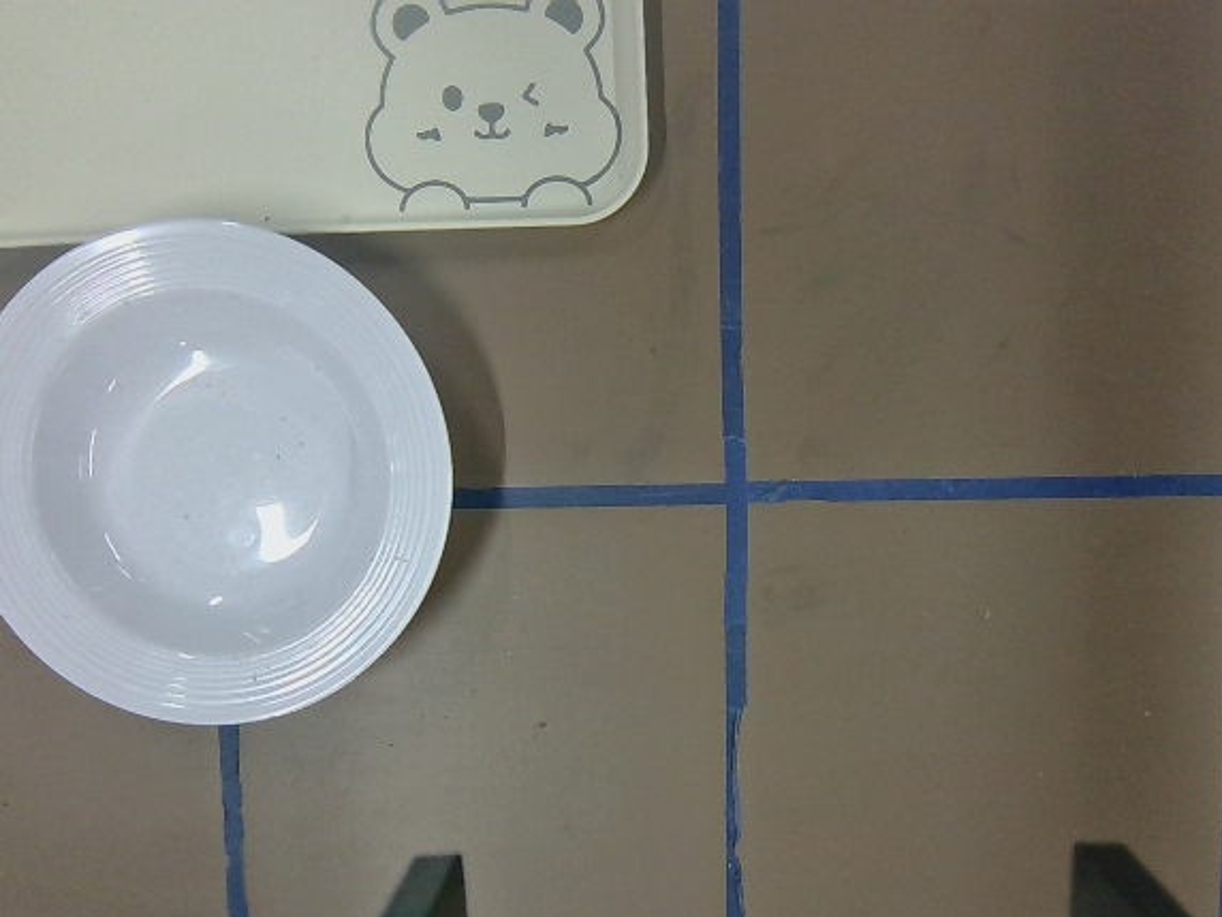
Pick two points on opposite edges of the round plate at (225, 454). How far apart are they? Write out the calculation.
True span ≈ 22.1 cm
Edges: (225, 223), (225, 723)
Span in the image = 723 − 223 = 500 px
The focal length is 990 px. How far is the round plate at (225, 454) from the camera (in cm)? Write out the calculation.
Distance = focal length × true span ÷ span in the image = 990 × 22.1 ÷ 500 = 43.8 cm
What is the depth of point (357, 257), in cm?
46.0
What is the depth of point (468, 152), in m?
0.452
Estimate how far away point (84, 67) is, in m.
0.452
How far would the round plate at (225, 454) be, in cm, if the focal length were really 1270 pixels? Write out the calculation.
Distance = focal length × true span ÷ span in the image = 1270 × 22.1 ÷ 500 = 56.1 cm
